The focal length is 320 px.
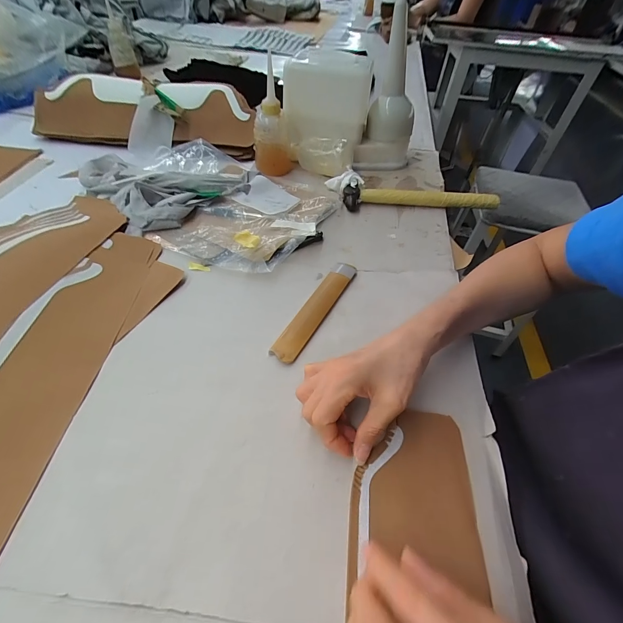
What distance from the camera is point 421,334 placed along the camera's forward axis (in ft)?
0.92

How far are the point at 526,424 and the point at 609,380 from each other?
0.08 metres

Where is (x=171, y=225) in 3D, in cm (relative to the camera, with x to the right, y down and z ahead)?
(-21.0, -12.8, 48.3)

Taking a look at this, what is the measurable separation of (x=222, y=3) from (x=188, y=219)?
7.574ft

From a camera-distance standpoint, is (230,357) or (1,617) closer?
(1,617)

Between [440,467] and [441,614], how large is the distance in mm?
115

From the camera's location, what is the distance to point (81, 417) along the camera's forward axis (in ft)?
0.91

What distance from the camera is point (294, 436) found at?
295 mm

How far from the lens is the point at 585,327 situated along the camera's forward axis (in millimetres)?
334

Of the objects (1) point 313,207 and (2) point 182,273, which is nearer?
(2) point 182,273

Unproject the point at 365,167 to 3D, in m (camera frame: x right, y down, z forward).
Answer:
(0.106, -0.285, 0.643)

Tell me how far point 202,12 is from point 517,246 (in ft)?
7.67

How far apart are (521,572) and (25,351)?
482 millimetres

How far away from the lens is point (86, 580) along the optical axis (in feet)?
0.73

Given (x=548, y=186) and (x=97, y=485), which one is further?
(x=548, y=186)

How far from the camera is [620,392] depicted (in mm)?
193

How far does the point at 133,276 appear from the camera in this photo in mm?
416

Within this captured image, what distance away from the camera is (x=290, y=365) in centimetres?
34.3

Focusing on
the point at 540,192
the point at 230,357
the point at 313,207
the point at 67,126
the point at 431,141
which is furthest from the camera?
the point at 540,192

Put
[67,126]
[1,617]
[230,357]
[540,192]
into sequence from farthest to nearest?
[540,192]
[67,126]
[230,357]
[1,617]

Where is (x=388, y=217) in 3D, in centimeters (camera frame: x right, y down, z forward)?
(12.8, -15.7, 53.9)

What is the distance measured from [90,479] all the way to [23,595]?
73mm

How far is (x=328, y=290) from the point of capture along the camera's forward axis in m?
0.41
